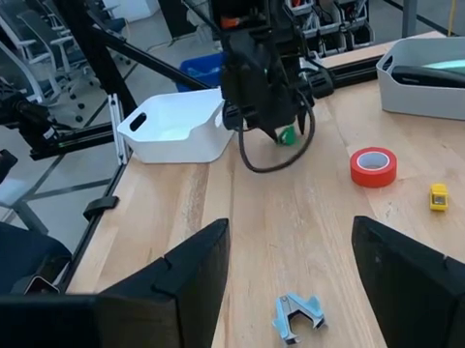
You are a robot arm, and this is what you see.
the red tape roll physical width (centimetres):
6
